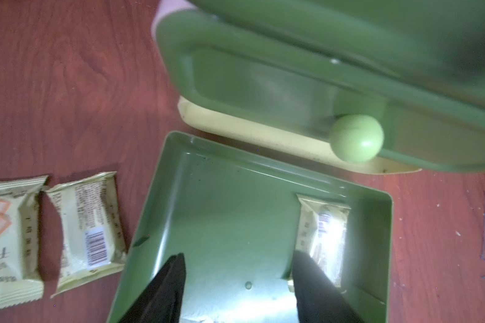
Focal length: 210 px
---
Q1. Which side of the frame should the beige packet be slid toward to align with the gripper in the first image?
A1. right

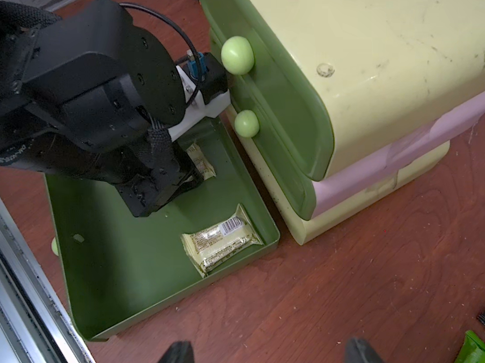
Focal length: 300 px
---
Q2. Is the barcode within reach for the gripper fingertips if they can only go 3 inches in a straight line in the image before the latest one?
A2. No

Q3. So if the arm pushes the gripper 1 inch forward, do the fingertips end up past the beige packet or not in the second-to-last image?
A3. No

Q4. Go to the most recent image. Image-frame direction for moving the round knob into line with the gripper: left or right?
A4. right

